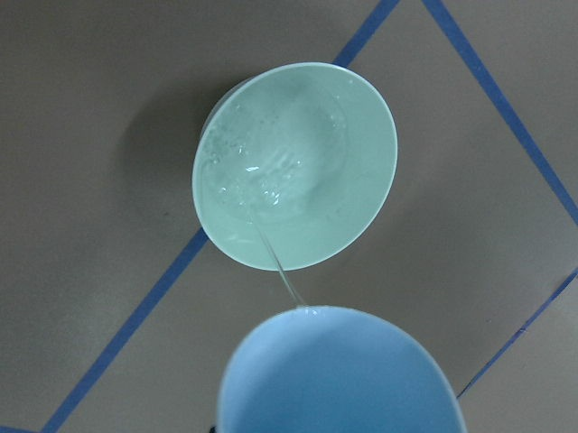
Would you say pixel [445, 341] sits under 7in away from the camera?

No

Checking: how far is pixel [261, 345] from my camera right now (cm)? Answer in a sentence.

Measured from the camera, pixel [261, 345] is 17cm away.

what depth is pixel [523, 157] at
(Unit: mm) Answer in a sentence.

Pixel [523, 157] appears at a camera distance of 349mm.

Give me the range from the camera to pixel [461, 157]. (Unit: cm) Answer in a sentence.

Seen from the camera, pixel [461, 157] lies at a depth of 32cm.

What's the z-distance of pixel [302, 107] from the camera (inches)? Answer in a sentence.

Along the camera's viewing axis, pixel [302, 107] is 10in out.

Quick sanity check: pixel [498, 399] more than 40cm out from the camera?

Yes

